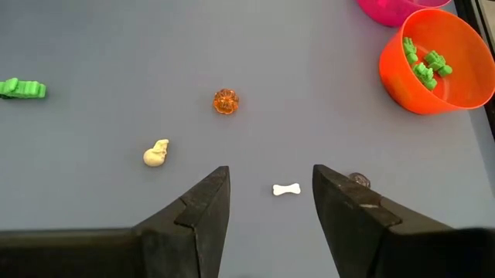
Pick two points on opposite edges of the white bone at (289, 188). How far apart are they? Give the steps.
Physical size ≈ 2.6 cm
Opposite edges: (272, 190), (300, 188)
Apparent size = √((300 - 272)² + (190 - 188)²) = 28 px
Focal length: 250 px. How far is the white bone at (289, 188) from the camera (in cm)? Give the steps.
Distance from the camera = focal length · physical size / apparent size = 250 · 2.6 / 28 = 23.2 cm
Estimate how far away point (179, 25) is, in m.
0.246
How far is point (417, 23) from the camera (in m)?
0.283
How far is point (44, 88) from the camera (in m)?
0.195
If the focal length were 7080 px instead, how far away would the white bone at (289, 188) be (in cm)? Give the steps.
Distance from the camera = focal length · physical size / apparent size = 7080 · 2.6 / 28 = 657.4 cm
